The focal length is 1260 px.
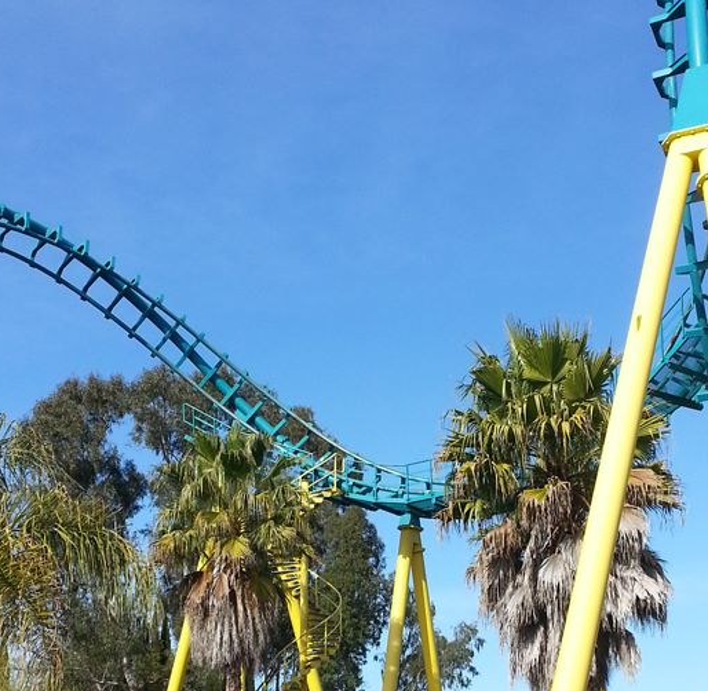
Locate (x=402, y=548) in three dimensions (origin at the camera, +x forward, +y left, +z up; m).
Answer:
(25.00, -0.98, -4.07)

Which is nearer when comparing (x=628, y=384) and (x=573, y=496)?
(x=628, y=384)

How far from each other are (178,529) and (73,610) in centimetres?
1322

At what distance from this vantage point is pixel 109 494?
49.3 m

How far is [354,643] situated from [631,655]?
34337 mm

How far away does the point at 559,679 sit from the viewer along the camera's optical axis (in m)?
9.64

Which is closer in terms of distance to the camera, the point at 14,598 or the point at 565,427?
the point at 14,598

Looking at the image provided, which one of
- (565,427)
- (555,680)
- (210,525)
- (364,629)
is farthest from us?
(364,629)

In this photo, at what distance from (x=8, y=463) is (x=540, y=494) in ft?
34.1

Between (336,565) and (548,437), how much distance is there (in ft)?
106

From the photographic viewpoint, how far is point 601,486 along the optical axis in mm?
10273

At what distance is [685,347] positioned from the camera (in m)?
19.4

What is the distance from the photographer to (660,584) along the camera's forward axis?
19.5 m

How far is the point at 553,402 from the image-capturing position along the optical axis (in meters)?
19.8

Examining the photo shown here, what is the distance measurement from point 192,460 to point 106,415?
26639 millimetres

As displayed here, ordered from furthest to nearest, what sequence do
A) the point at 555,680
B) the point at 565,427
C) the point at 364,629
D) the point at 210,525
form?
1. the point at 364,629
2. the point at 210,525
3. the point at 565,427
4. the point at 555,680

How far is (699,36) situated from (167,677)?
36.7 meters

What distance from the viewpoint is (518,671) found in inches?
768

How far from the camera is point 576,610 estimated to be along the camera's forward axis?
32.2 ft

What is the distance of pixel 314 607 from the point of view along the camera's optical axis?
102ft

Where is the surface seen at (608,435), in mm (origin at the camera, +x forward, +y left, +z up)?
(10315, -2095, -745)

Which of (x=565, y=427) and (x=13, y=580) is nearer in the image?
(x=13, y=580)

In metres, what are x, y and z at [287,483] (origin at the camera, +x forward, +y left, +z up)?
(24.58, 1.31, -2.72)
